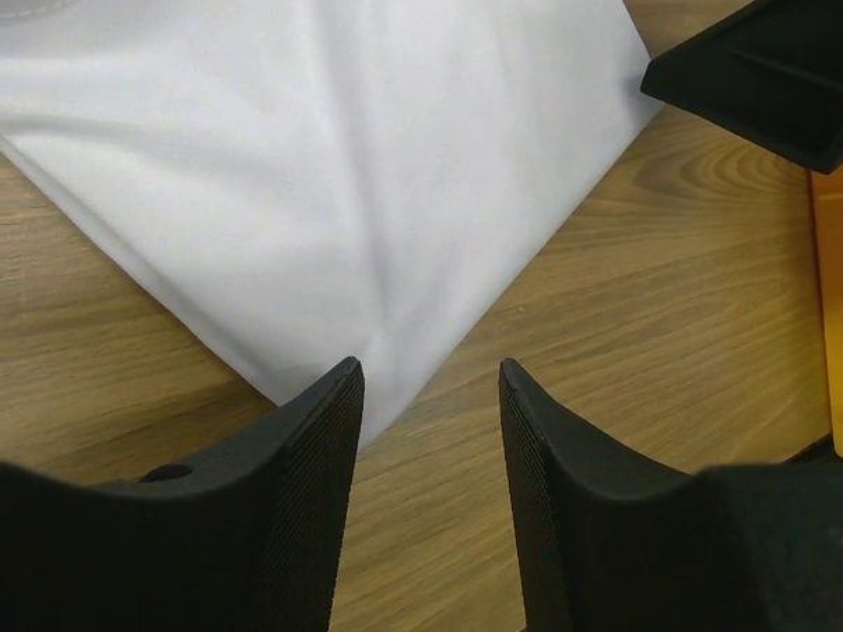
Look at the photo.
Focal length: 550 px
By how much, and which way, is the white cloth near (322, 143) off to the side of the gripper in inches? Return JSON. Count right as positive.

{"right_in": -1.4}

Along the approach direction, how far must the gripper still advance to reach the white cloth near (322, 143) in inches? Return JSON.

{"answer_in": 2.9}

